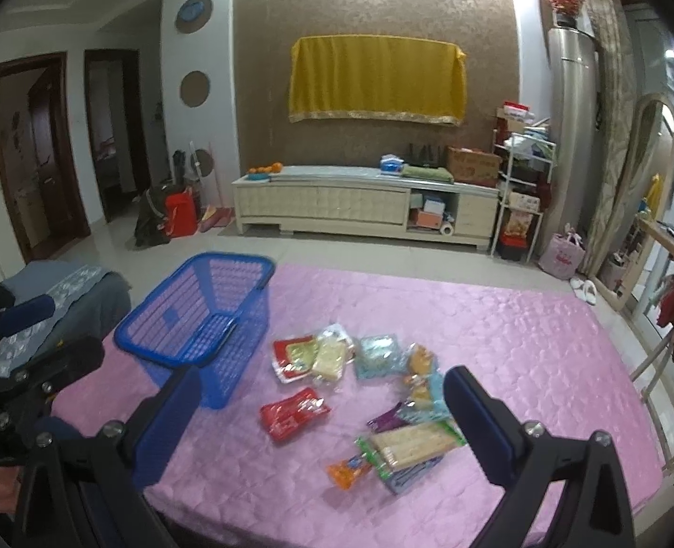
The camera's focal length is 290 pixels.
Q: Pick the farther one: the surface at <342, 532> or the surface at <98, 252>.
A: the surface at <98, 252>
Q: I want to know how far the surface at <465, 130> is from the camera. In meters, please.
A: 1.51 metres
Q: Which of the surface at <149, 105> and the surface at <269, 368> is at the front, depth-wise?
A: the surface at <269, 368>
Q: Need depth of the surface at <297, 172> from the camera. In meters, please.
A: 1.61 metres
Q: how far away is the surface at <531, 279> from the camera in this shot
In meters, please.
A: 1.34 metres
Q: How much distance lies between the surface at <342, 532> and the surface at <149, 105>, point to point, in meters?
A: 3.53 metres
